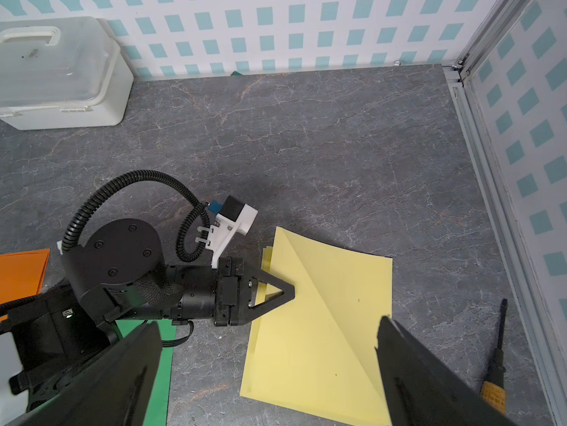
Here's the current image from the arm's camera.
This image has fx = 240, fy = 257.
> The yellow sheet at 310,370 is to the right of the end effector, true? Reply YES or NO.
YES
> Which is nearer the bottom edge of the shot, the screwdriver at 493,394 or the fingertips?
the screwdriver at 493,394
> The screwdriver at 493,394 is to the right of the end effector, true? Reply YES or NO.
YES
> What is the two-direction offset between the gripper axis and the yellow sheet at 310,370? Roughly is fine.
right by 0.06 m, then down by 0.25 m
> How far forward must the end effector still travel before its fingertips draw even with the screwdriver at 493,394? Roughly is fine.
~0.11 m
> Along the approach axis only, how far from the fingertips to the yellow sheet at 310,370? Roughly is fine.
~0.14 m
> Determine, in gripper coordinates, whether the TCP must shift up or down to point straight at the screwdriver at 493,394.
down
